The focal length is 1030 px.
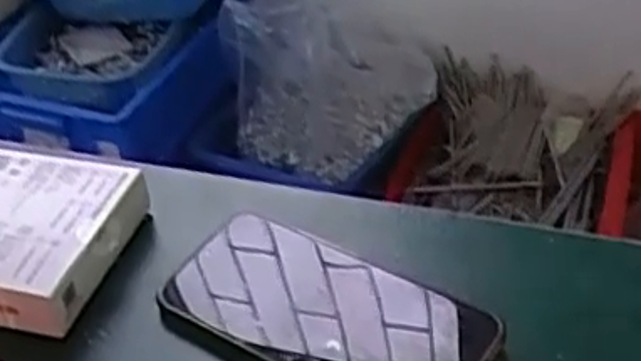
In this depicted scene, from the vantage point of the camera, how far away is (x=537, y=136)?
4.545 ft

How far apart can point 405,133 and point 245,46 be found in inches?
10.21

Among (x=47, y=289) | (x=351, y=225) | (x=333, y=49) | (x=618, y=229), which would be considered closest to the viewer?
(x=47, y=289)

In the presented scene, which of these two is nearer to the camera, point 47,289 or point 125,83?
point 47,289

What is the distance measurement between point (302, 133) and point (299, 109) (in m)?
0.04

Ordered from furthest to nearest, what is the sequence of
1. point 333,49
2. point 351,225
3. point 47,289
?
point 333,49
point 351,225
point 47,289

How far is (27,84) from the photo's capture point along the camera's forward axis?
1.36m

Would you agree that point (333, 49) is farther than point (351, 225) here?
Yes

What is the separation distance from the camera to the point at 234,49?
140.5cm

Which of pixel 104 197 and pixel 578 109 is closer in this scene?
pixel 104 197

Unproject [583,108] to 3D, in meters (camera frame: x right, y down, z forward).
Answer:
(0.413, -0.114, 1.613)

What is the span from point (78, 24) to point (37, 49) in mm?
70

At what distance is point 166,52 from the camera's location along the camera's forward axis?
1.42 m

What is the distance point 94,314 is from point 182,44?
3.121 ft

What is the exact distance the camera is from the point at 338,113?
142.9 centimetres

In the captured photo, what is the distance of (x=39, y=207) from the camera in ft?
1.73

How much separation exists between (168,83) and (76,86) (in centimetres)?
12.3

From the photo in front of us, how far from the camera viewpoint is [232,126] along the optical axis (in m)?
1.44

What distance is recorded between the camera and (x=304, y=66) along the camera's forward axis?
138.3 cm

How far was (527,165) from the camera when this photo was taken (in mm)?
1396

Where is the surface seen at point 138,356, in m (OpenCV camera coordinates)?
(-0.087, 0.085, 0.496)

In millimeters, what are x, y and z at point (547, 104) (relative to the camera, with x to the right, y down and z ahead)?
(350, -116, 1579)

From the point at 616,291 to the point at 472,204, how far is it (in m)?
0.92
